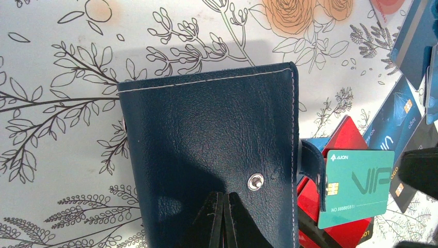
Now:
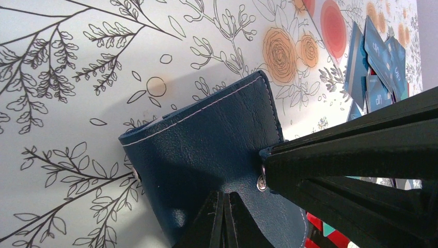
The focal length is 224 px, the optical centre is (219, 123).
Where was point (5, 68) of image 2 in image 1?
out of view
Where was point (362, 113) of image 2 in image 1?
[415, 94]
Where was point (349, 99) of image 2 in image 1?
[397, 72]
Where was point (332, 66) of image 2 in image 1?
[374, 25]
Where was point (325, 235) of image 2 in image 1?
[321, 227]
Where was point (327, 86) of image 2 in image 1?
[361, 49]
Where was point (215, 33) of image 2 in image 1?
out of view
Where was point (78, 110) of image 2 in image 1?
out of view
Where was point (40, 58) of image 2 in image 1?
out of view
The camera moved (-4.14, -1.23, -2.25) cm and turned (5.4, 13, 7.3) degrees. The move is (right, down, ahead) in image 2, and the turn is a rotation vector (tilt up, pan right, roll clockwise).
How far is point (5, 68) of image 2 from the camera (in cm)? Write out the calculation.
Same point in image 1: out of view, so can't triangulate
Depth by eye: about 6.7 cm
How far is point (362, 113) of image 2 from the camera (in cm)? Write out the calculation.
Same point in image 1: (415, 94)
Lens distortion: small
With the camera's turn undone = (415, 94) rotated by (-5.4, -13, -7.3) degrees = (335, 100)
Parallax in x = 335 - 362 = -27 px
Pixels from centre = 335 - 219 = 116 px
Depth = (focal length * move right - pixels from centre * move ahead) / parallax = (224 * (-4.14) - 116 * (-2.25)) / (-27) = (-927.36 - (-261)) / (-27) = -666.36 / (-27) = 24.7 cm
